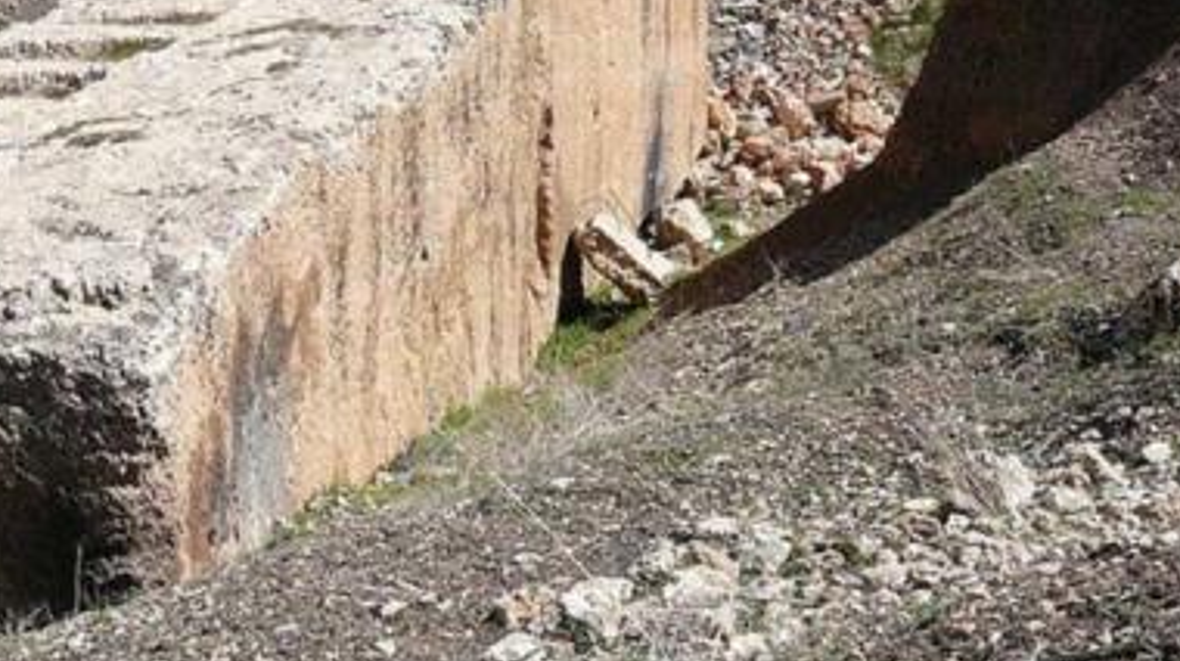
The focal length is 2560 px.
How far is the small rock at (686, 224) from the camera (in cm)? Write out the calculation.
Endpoints: (657, 227), (713, 227)
Real size ≈ 30.0 cm
Apparent size = 713 - 657 = 56 px
Depth = focal length · real size / apparent size = 2560 · 30.0 / 56 = 1371.4 cm
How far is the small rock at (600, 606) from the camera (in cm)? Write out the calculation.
Endpoints: (559, 600), (631, 600)
Real size ≈ 14.1 cm
Apparent size = 631 - 559 = 72 px
Depth = focal length · real size / apparent size = 2560 · 14.1 / 72 = 501.3 cm
